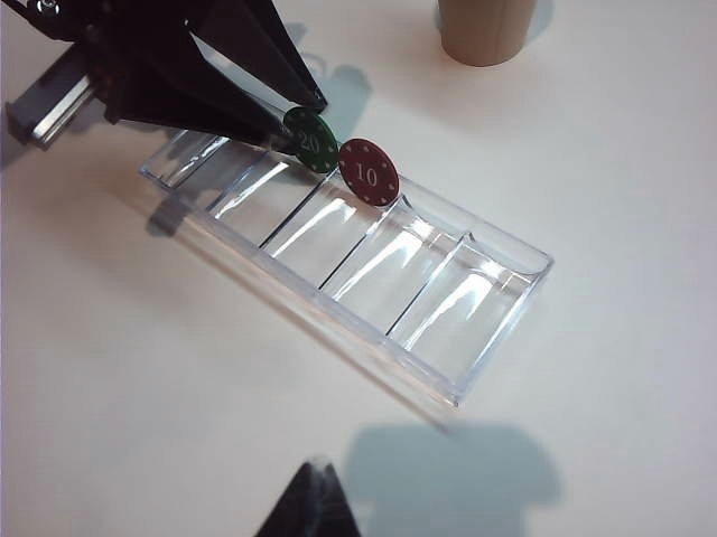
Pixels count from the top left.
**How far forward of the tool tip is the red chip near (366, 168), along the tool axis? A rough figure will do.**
Around 18 centimeters

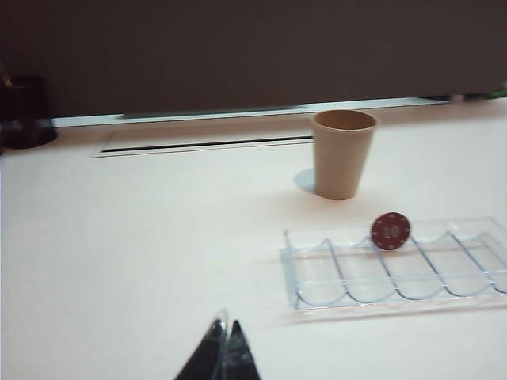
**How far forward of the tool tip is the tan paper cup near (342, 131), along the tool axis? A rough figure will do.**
Around 30 centimeters

